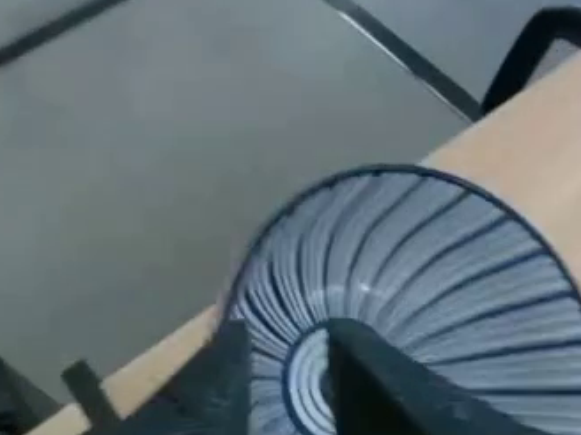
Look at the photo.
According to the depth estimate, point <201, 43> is 165 centimeters from the camera.
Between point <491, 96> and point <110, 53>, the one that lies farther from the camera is point <110, 53>.
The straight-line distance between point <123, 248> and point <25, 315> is 26 centimeters.
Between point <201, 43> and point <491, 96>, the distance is 115 centimeters.
